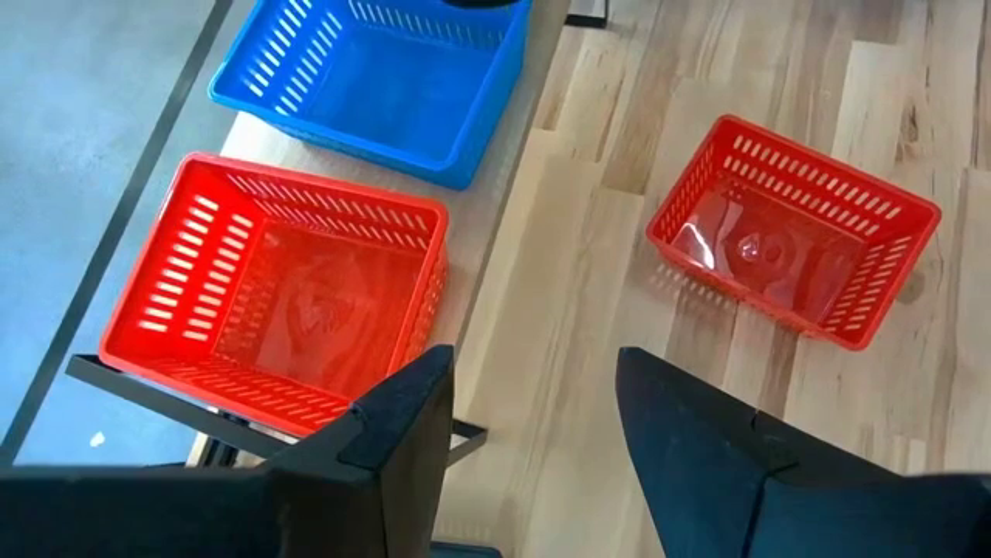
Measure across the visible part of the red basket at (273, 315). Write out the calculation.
Physical span ~ 11.5 cm
Edges: (238, 413), (320, 177)
Span in pixels = sqrt((320 - 238)**2 + (413 - 177)**2) = 250 px
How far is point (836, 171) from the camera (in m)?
0.346
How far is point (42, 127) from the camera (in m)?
1.778
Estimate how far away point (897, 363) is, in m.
0.355
